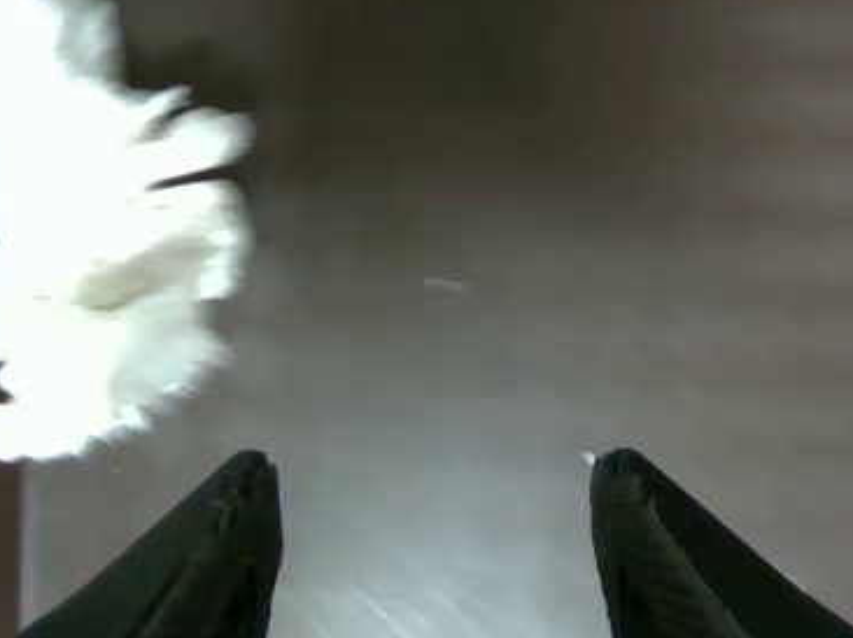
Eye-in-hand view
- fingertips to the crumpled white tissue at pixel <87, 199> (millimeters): 82
